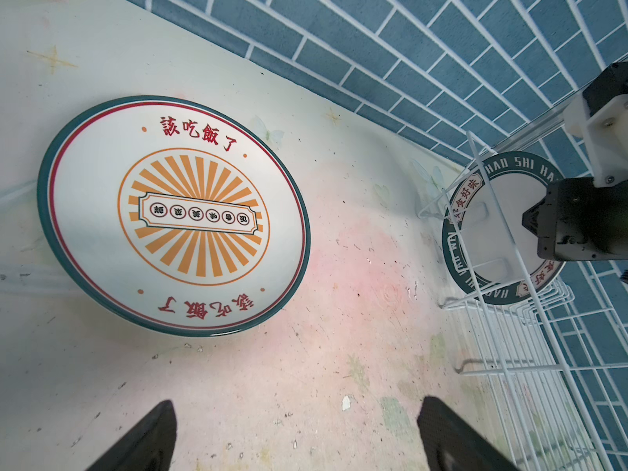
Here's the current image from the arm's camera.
If you stretched a string from the surface at x=411, y=123 straight to the surface at x=384, y=31, how long would it be?
[a] 35cm
[b] 20cm
Answer: b
Length of the straight line joining the surface at x=220, y=49 and the surface at x=360, y=132?
[a] 24cm
[b] 44cm
Answer: a
Of the surface at x=306, y=408 and the surface at x=382, y=328, which has the smaller depth?
[a] the surface at x=382, y=328
[b] the surface at x=306, y=408
Answer: b
Tell me which of the surface at x=212, y=386 and the surface at x=384, y=31 is more distant from the lens.
[a] the surface at x=384, y=31
[b] the surface at x=212, y=386
Answer: a
I want to know how far the surface at x=220, y=49 is from the camera.
[a] 4cm
[b] 34cm
[c] 16cm
[d] 8cm
Answer: b
